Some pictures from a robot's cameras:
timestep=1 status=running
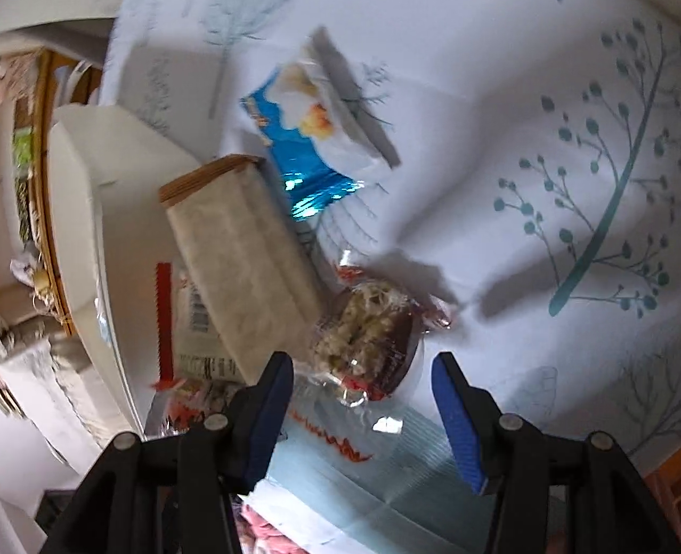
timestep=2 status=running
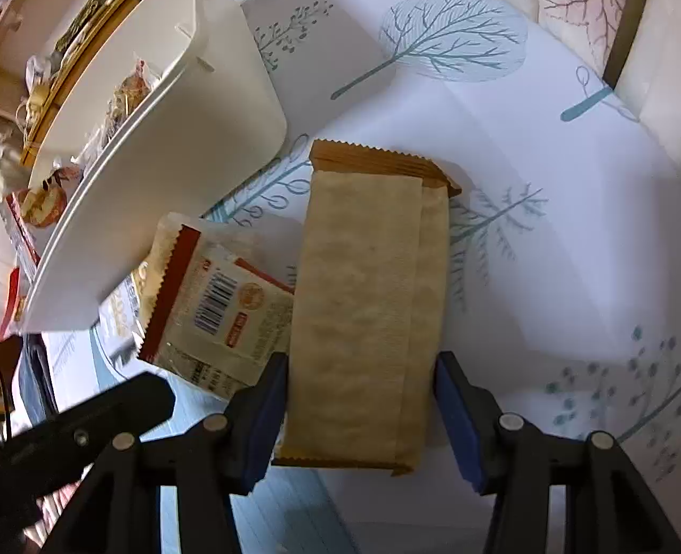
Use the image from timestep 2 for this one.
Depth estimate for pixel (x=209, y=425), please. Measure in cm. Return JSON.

{"value_cm": 7.5}

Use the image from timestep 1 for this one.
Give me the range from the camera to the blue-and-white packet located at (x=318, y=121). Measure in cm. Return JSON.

{"value_cm": 12.3}

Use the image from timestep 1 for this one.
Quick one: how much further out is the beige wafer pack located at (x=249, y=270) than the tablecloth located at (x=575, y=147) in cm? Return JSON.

{"value_cm": 6.2}

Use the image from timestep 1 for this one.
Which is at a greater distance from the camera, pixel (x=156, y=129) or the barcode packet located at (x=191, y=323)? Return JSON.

{"value": "pixel (x=156, y=129)"}

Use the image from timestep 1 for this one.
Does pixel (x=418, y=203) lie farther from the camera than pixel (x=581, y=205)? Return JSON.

{"value": true}

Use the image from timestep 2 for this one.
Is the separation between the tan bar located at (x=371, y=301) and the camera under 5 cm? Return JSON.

{"value": false}

